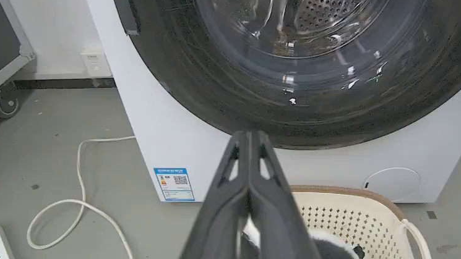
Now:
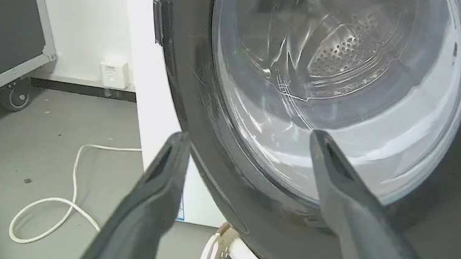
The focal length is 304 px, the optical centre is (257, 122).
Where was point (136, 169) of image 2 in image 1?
[135, 156]
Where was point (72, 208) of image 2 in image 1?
[83, 207]
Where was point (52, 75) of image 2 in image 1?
[36, 74]
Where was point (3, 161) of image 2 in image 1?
[7, 171]
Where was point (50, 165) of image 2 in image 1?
[54, 168]
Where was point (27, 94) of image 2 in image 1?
[15, 99]
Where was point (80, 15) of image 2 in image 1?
[47, 7]
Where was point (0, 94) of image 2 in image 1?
out of view
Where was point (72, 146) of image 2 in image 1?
[71, 144]
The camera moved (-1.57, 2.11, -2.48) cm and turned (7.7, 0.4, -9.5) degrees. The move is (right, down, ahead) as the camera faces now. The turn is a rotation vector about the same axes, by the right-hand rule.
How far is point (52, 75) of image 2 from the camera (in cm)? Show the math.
Match in image 1: (36, 74)
Lens distortion: small
Without the rotation = (36, 74) rotated by (-7.7, -0.4, 9.5) degrees = (45, 80)
Parallax in x = 45 − 52 = -7 px, too small to triangulate
Depth by eye ≈ 119.5 cm
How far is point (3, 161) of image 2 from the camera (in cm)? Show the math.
Match in image 1: (7, 171)
Lens distortion: too large to triangulate
Depth by eye ≈ 84.7 cm
